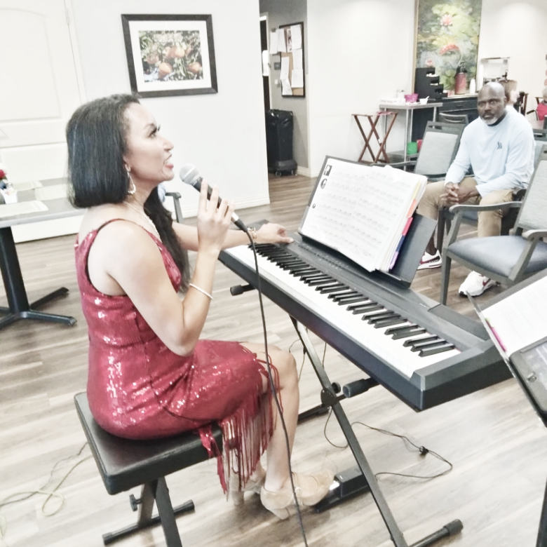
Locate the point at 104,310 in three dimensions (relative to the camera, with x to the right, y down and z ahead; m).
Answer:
(-0.40, 0.09, 1.23)

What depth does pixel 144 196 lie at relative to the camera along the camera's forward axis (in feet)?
4.47

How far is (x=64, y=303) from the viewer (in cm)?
342

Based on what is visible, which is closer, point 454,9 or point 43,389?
point 43,389

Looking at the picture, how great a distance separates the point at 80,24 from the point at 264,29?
164 inches

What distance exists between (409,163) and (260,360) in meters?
3.03

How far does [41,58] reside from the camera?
14.3 ft

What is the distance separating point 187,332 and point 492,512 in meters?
1.18

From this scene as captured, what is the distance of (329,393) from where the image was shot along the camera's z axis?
151 cm

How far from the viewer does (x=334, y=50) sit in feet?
22.1

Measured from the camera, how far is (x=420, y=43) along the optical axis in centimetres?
724

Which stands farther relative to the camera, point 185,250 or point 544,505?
point 185,250

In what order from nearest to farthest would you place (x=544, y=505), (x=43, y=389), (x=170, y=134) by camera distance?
(x=544, y=505) < (x=43, y=389) < (x=170, y=134)

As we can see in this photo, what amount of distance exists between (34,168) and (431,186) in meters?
3.32

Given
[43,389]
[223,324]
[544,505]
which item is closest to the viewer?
[544,505]

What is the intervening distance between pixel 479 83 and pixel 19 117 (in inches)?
261

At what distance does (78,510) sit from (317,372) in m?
0.95

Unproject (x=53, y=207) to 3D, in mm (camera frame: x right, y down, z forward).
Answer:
(-1190, -355, 2832)

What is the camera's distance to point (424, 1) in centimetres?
710

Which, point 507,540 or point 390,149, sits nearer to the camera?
point 507,540

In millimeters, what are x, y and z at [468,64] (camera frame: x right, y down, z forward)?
(2903, -3111, 7773)

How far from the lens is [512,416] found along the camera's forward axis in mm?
2121

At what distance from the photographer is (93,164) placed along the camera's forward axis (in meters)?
1.21
